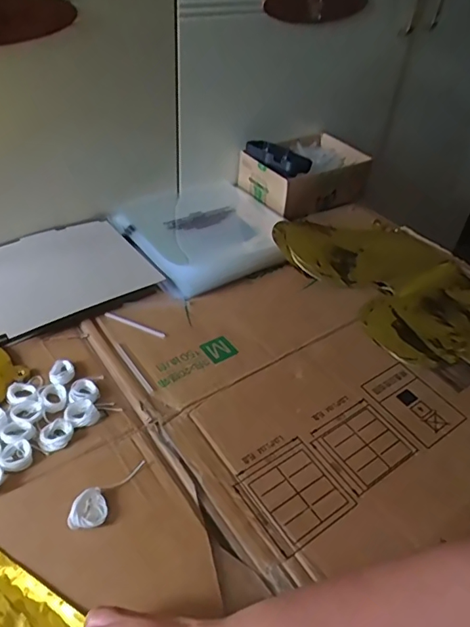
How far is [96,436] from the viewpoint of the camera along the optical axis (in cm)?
45.5

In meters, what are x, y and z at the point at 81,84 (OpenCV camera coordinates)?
(-0.198, -0.294, 0.626)

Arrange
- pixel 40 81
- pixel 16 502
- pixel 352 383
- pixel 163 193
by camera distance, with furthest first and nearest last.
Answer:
pixel 163 193
pixel 40 81
pixel 352 383
pixel 16 502

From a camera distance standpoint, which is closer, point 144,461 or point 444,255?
point 144,461

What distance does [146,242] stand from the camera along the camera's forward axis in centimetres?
67.3

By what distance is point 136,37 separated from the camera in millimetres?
623

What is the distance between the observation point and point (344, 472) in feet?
1.495

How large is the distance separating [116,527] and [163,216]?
495mm

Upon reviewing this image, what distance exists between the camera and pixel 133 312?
0.589 meters

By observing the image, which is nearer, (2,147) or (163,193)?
(2,147)

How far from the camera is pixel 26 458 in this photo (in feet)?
1.409

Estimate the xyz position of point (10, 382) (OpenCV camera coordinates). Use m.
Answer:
(-0.227, 0.069, 0.492)

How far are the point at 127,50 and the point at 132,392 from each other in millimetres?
441

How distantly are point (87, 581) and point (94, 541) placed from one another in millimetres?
29

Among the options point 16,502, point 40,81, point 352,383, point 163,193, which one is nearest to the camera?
point 16,502

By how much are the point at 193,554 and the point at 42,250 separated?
450 mm

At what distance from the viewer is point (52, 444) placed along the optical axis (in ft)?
1.448

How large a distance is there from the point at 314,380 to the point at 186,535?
8.58 inches

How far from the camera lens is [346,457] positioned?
0.467 m

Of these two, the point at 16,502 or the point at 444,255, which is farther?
the point at 444,255

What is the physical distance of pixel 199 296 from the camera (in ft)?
2.039

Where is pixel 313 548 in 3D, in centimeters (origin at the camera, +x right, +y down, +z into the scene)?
(6.4, 19.3, 39.9)

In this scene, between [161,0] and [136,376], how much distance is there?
464mm
